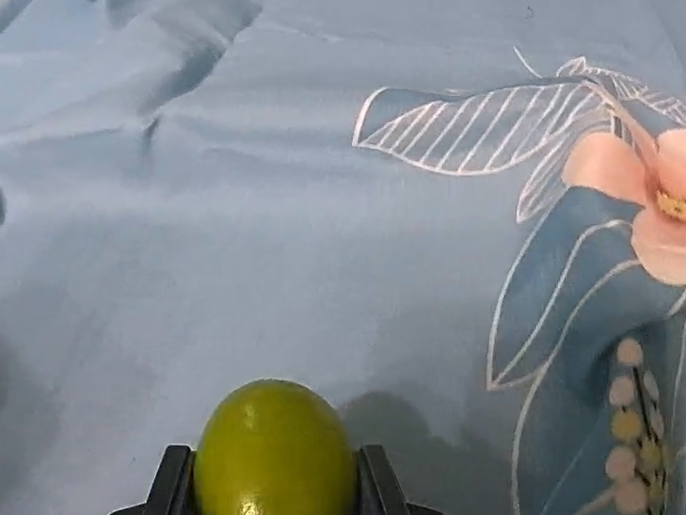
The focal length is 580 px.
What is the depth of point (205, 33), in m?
0.284
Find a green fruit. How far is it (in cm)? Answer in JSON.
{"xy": [276, 475], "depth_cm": 9.9}
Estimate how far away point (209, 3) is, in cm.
30.7
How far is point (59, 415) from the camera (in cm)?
18.9
